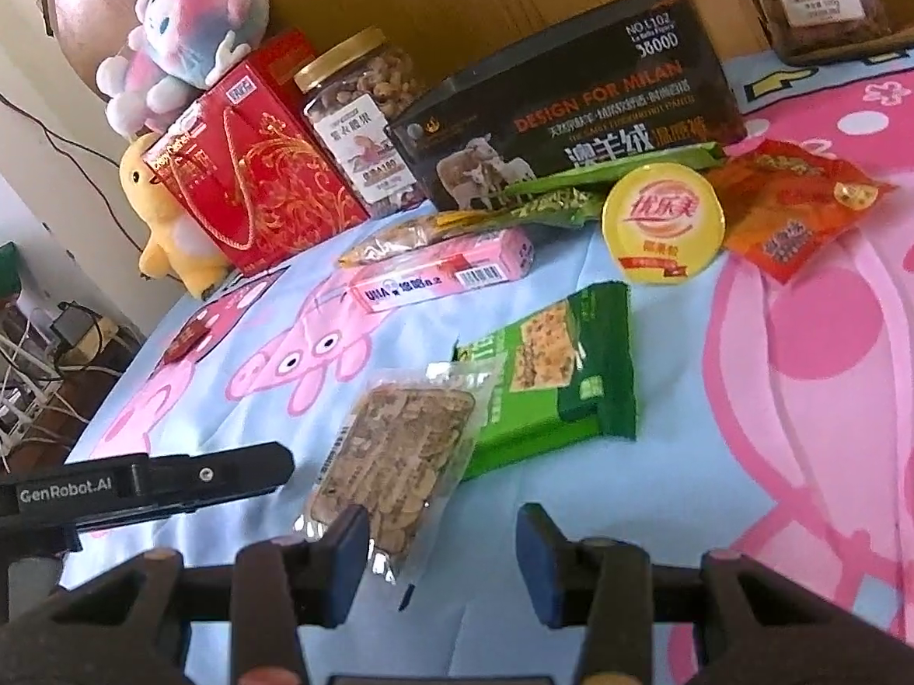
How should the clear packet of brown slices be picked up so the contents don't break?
Gently, with a light grip
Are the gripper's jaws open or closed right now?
The gripper is open.
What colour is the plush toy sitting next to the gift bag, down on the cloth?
Yellow
